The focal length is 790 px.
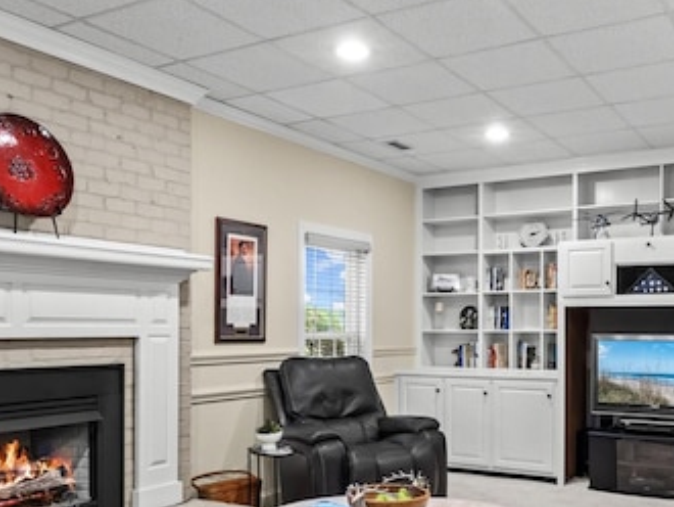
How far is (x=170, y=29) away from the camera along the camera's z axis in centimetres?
387

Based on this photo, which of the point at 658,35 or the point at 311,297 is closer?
the point at 658,35

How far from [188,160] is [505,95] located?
6.29ft

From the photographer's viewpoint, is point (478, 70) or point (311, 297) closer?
point (478, 70)

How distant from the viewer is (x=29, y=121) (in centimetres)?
391

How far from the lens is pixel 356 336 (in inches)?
249

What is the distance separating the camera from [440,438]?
5197 millimetres

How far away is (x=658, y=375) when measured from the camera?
5.69 m

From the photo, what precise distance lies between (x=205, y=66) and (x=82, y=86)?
2.03 feet

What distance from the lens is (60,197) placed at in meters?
3.95

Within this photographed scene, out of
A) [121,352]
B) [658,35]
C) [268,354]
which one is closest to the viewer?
[658,35]

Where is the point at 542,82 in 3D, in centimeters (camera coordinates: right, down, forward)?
(117, -96, 441)

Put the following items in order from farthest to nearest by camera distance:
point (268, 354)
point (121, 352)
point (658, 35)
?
point (268, 354), point (121, 352), point (658, 35)

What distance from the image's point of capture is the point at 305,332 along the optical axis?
18.9 ft

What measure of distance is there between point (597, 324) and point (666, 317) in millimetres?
574

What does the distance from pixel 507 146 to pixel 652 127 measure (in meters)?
1.09

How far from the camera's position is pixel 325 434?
15.4ft

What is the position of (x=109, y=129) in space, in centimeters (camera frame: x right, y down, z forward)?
(-117, -64, 438)

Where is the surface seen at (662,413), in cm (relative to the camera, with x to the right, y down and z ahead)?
(246, 121, 562)

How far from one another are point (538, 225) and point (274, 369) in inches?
104

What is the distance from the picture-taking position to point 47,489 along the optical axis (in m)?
3.99

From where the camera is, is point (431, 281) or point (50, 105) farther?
point (431, 281)

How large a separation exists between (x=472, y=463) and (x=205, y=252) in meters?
2.87
